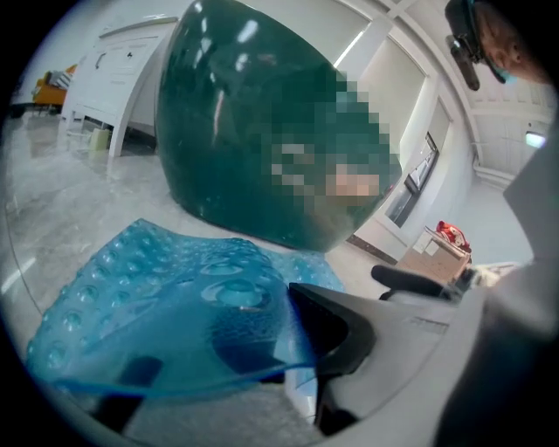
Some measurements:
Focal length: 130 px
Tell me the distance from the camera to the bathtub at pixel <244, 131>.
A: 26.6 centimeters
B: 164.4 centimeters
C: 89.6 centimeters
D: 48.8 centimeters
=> A
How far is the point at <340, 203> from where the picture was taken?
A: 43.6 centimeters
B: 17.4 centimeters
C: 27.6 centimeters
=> A
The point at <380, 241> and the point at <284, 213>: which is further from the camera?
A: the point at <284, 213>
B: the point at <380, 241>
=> B
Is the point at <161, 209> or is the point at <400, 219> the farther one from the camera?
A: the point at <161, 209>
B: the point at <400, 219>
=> B
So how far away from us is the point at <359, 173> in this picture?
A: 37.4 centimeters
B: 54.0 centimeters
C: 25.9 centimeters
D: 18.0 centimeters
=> A
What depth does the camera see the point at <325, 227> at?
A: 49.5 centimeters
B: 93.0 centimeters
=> A
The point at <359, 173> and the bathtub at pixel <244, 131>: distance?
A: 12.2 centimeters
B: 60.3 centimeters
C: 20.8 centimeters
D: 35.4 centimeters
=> D
